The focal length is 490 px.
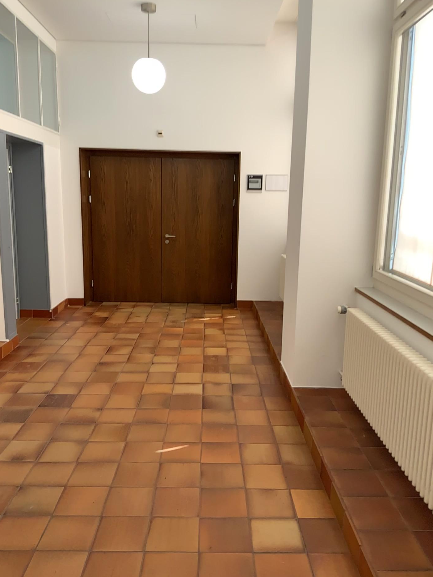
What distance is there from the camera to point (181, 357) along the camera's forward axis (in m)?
4.90

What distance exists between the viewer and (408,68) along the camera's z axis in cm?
349

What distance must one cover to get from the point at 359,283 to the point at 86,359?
2.63m

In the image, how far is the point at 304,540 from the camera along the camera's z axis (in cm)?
236

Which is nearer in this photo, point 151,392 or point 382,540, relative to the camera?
point 382,540

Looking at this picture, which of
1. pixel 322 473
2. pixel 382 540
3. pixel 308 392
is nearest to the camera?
pixel 382 540

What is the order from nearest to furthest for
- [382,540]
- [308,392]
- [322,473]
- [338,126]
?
[382,540]
[322,473]
[338,126]
[308,392]

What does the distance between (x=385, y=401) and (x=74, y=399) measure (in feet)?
7.62

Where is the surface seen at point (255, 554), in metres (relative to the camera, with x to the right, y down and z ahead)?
(0.18, 1.21, 2.27)

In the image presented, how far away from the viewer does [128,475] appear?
2858mm

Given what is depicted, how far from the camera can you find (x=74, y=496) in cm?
265

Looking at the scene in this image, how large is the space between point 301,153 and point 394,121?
2.30 ft

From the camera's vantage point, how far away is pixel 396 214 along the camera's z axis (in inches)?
148

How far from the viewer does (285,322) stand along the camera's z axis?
3930 millimetres

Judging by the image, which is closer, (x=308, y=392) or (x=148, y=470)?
(x=148, y=470)

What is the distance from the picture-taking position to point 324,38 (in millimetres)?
3517

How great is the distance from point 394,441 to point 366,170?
6.47ft

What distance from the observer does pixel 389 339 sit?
2708mm

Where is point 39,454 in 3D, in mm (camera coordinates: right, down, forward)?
(-1088, 1026, 3050)

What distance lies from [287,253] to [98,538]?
245cm

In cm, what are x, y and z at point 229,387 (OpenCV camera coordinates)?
(11, 85, 421)

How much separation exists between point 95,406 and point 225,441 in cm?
108
